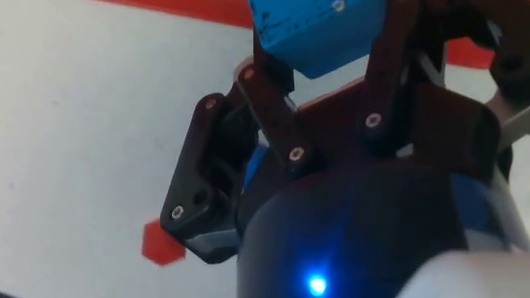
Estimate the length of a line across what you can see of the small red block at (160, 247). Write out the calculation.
Actual span ≈ 3.8 cm
Edges: (144, 230), (173, 261)
Span in pixels = sqrt((173 - 144)^2 + (261 - 230)^2) = 42 px
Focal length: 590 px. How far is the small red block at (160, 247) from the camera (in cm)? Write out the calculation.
Depth = focal length * actual span / span in pixels = 590 * 3.8 / 42 = 53.4 cm
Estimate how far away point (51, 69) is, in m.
0.41
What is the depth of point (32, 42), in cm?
39.5
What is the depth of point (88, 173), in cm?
49.1
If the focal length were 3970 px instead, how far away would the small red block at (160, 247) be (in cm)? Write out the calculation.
Depth = focal length * actual span / span in pixels = 3970 * 3.8 / 42 = 359.2 cm
